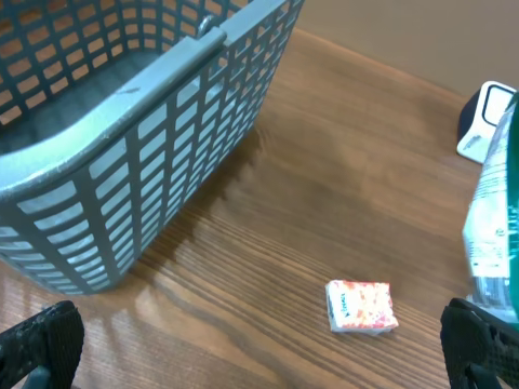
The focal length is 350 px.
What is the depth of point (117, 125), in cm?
14.8
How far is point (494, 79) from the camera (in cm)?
67.4
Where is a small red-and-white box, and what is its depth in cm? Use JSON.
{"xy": [361, 307], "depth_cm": 39.0}
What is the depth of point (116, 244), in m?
0.280
